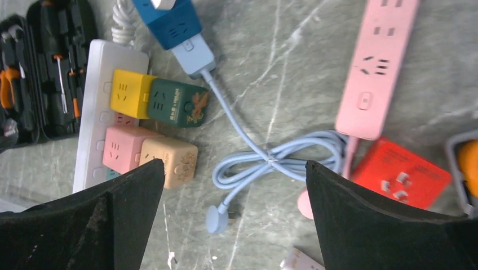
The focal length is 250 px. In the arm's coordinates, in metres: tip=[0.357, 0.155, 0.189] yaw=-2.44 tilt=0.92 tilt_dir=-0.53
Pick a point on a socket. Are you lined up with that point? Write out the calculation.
Socket: pixel (389, 16)
Spot straight below the gripper: (290, 147)
Gap right in the image ≈ 0.100 m
Gap up in the image ≈ 0.133 m
Image right, in the arm's axes = (cos(yaw), sin(yaw)) = (cos(-2.44), sin(-2.44)) = (-0.764, -0.645)
Image up, in the arm's axes = (-sin(yaw), cos(yaw)) = (0.645, -0.764)
Move = gap right × image right + gap up × image up = 0.100 × (-0.764, -0.645) + 0.133 × (0.645, -0.764) = (0.009, -0.166) m
Goal = tip + move = (0.357, 0.155) + (0.009, -0.166) = (0.366, -0.011) m
Distance to move = √(0.009² + (-0.166)²) = 0.166 m
Lined up (within 0.02 m)? 0.166 ≥ 0.02, so no
